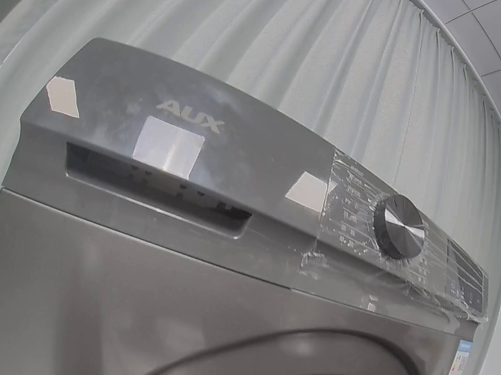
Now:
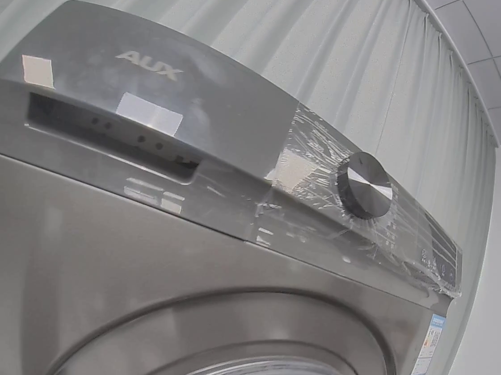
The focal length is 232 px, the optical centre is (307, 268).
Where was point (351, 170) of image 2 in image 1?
[387, 213]
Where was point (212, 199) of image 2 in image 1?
[260, 251]
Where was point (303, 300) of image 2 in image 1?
[341, 337]
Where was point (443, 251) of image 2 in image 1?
[470, 278]
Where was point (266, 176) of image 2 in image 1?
[311, 228]
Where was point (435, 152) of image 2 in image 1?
[454, 167]
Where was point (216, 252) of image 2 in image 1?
[264, 299]
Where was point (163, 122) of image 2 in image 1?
[208, 177]
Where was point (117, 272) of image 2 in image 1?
[171, 321]
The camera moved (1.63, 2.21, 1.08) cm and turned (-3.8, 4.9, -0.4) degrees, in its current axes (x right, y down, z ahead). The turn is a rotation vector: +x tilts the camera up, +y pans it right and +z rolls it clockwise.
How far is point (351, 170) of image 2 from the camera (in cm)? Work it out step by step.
Match in image 1: (387, 213)
Lens distortion: too large to triangulate
Depth by eye ≈ 17.9 cm
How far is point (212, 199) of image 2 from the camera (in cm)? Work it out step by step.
Match in image 1: (260, 251)
Lens distortion: too large to triangulate
Depth by eye ≈ 13.8 cm
